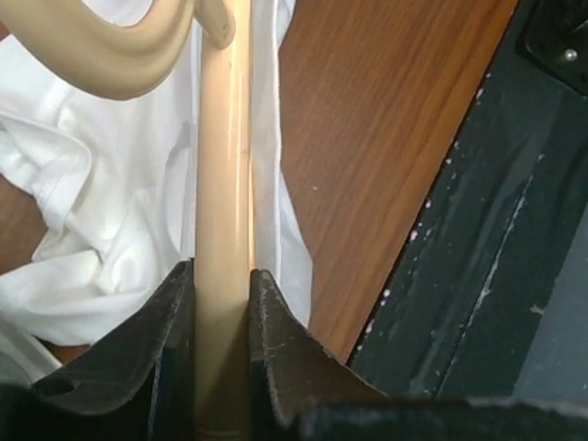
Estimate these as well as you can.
### Give me the range from the camera to pixel (x=324, y=339). (in inches) Round it. Just the number.
13

### Pixel (x=226, y=37) vs pixel (x=171, y=55): is the first one nearer the camera? Reply YES or NO.
NO.

### Order pixel (x=103, y=146) and pixel (x=248, y=110) by distance to the camera: which is closest?
pixel (x=248, y=110)

